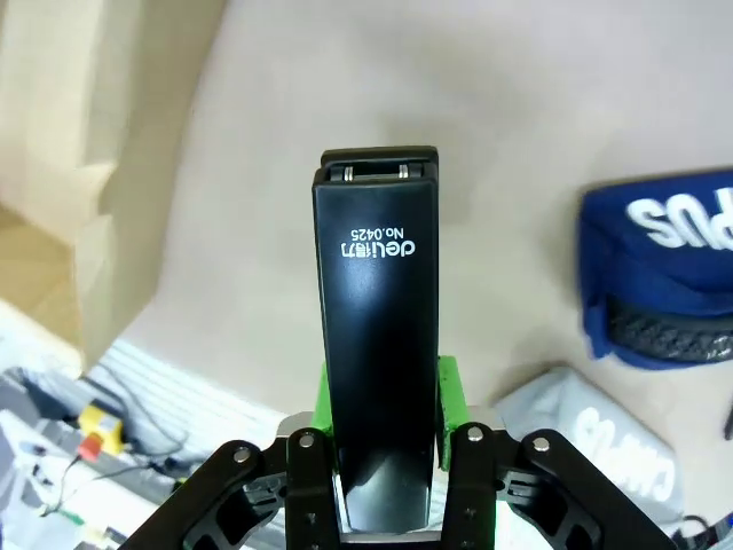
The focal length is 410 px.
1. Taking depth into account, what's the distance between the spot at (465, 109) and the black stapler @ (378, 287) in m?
0.125
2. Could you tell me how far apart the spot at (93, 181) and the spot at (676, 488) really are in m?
0.443
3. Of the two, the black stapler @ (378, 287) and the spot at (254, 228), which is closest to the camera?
black stapler @ (378, 287)
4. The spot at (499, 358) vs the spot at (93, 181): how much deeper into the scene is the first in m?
0.112
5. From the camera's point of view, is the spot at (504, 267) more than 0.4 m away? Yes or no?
No.
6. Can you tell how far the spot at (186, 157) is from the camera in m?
0.211
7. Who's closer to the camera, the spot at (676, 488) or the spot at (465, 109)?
spot at (465, 109)
